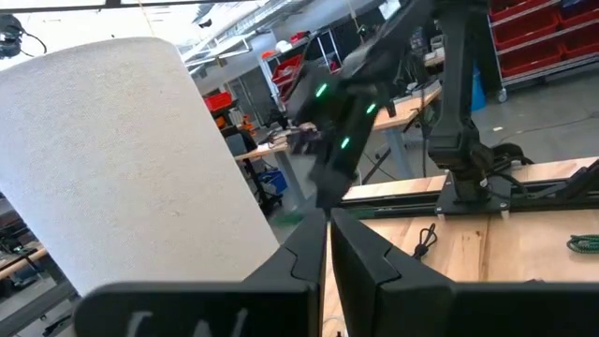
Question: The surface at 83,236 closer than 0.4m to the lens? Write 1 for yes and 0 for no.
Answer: 1

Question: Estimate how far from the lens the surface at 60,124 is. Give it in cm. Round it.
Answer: 19cm

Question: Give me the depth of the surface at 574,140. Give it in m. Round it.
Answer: 2.29m

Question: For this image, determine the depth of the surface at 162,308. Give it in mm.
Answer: 36mm

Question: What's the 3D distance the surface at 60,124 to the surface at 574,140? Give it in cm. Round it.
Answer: 307cm

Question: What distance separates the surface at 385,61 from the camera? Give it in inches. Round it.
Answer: 17in

